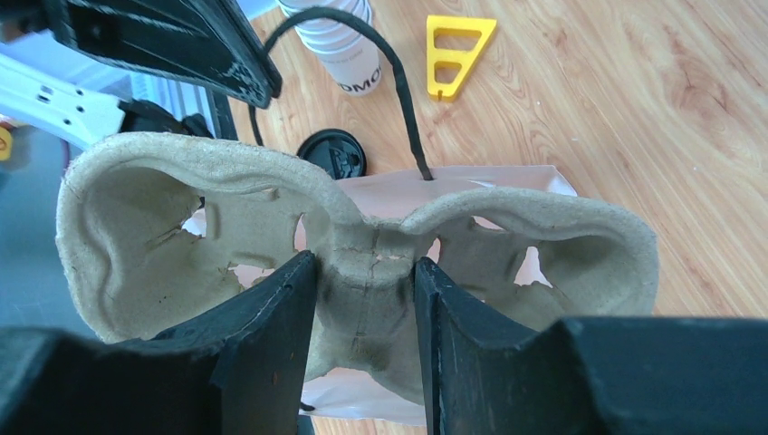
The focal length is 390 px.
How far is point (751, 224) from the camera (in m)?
0.395
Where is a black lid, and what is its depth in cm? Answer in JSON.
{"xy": [331, 149], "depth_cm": 50.4}
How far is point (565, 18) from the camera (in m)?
0.510
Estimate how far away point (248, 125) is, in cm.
58.3
